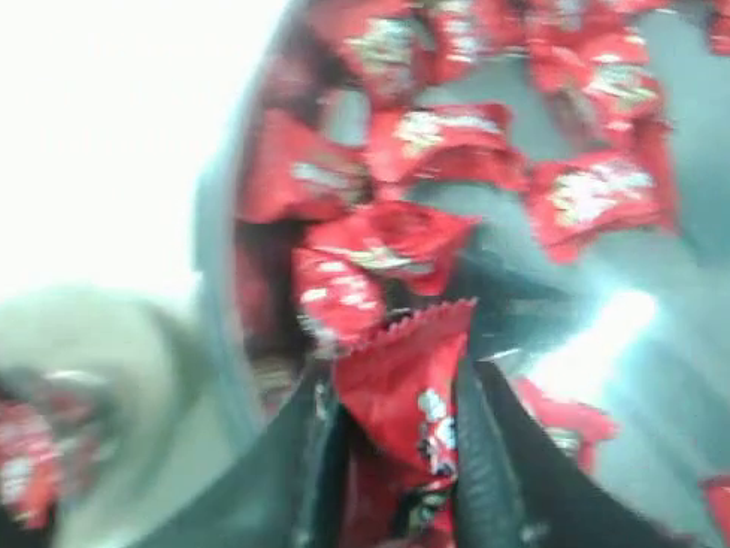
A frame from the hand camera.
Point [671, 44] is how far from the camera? About 197 millimeters.
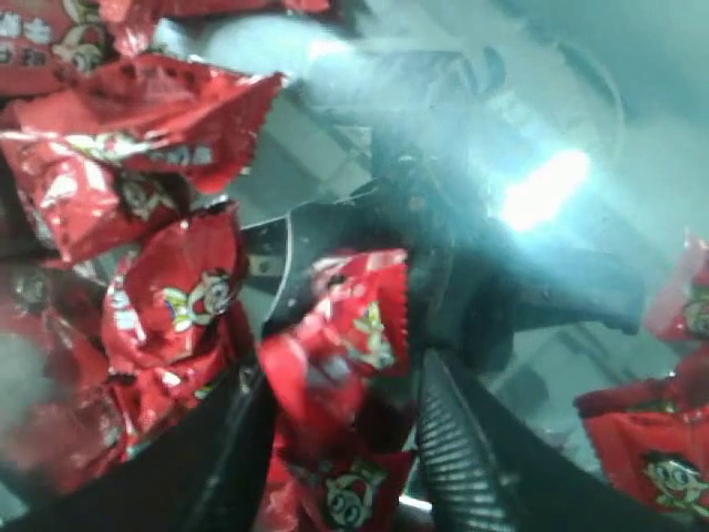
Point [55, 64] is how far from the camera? About 101 millimeters.
